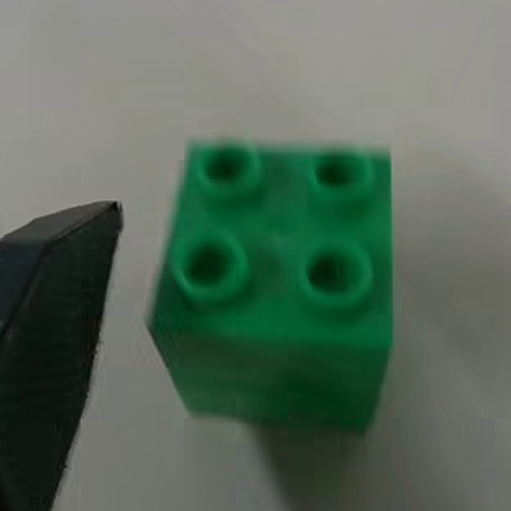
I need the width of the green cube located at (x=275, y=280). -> I'd say 0.033 metres.
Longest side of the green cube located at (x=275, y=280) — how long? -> Probably 0.047 metres.
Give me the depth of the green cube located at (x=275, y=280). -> It's roughly 0.092 metres from the lens.
